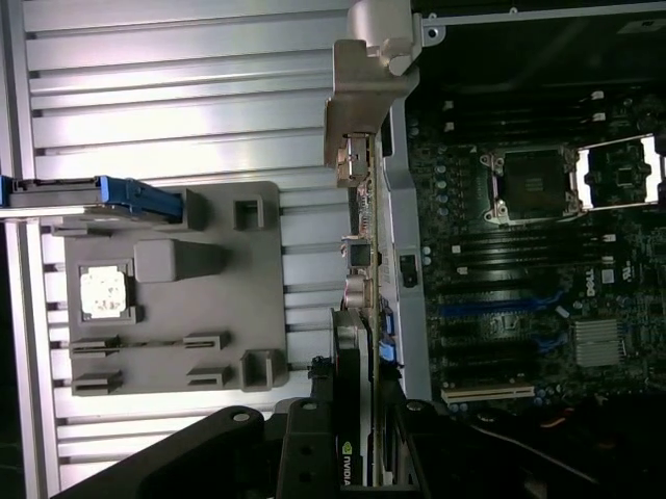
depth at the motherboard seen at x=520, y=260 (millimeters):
397
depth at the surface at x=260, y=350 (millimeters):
409
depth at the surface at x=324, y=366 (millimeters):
148
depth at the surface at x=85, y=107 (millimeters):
419
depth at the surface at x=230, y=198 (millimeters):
413
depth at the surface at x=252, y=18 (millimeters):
415
